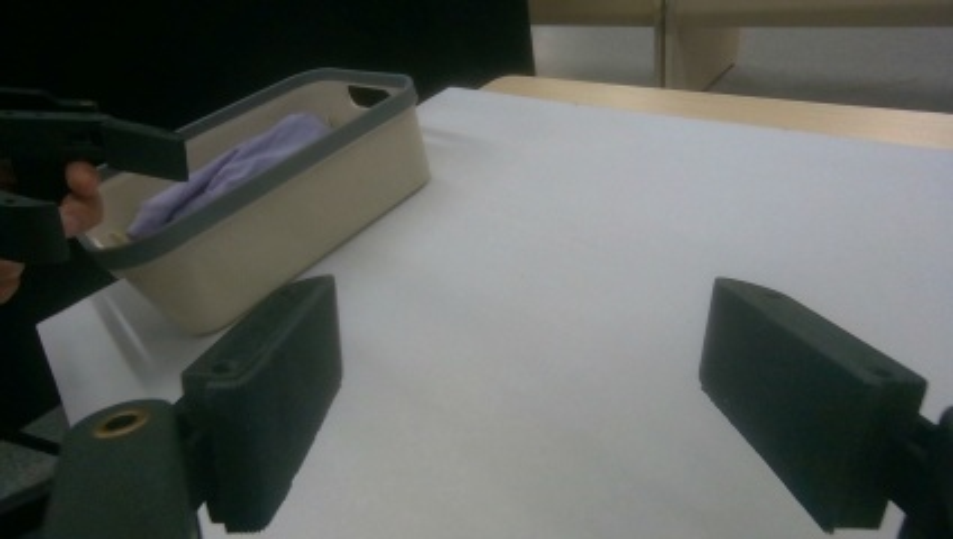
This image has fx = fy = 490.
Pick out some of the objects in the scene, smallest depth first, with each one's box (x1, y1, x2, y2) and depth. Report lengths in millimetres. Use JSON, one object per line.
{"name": "beige plastic basket", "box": [83, 70, 429, 335], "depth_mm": 323}
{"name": "purple cloth", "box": [126, 115, 330, 238], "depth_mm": 494}

